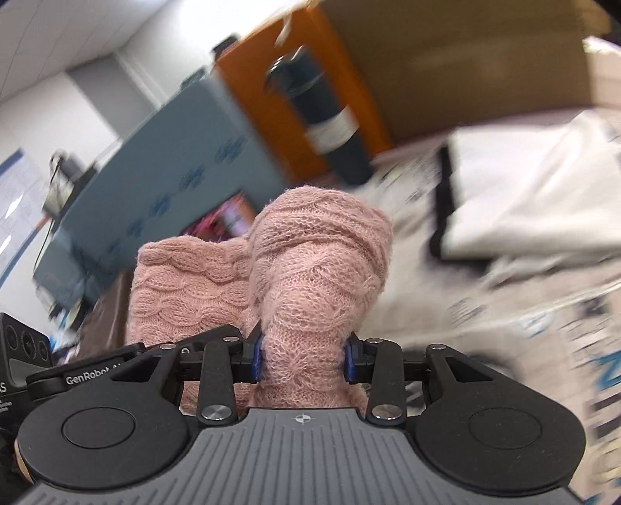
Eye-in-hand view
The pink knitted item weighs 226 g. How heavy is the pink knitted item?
The pink knitted item weighs 226 g.

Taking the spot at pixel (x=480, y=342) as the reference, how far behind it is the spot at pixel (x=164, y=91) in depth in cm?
About 331.0 cm further away.

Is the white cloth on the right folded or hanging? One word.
Folded

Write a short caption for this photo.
A robot gripper grasps a pink cable-knit item.

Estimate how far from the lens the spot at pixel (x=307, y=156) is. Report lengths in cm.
Depth: 50.4 cm.

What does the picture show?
A black gripper holds a pink knitted item above a surface with a printed covering, with a white cloth, a dark cylindrical object and boxes behind.

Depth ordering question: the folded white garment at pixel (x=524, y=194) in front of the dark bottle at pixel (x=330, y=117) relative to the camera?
Yes.

